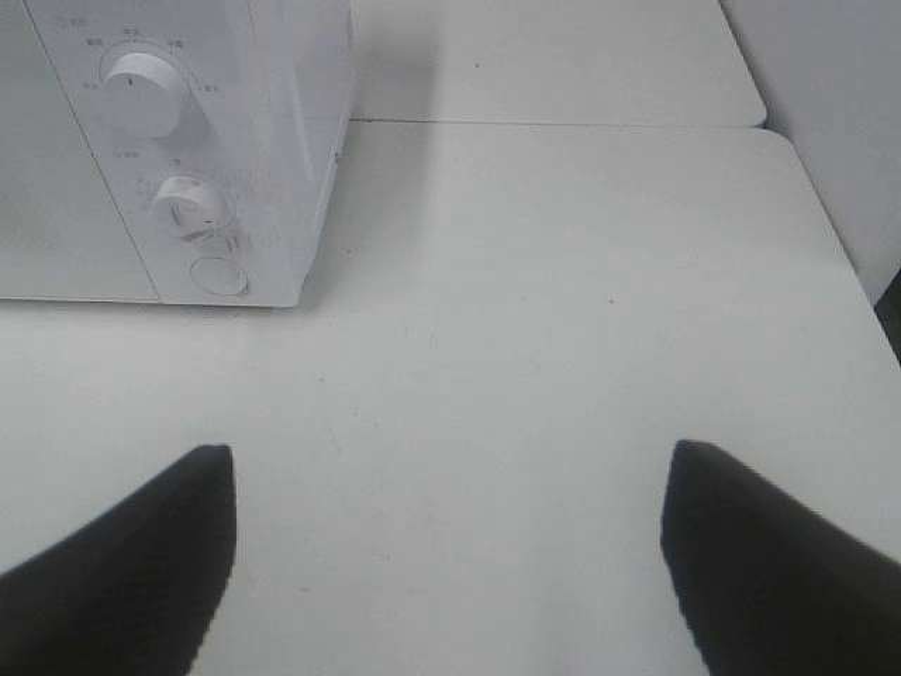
Prompt: Where does the round button at <217, 275> sit laterally compared with the fingertips?
Response: Left 142 millimetres.

Prompt: Tell me whether the jaws would still fall short of the round button at <217, 275> once pushed 500 millimetres along their axis. Return a boolean.
Response: False

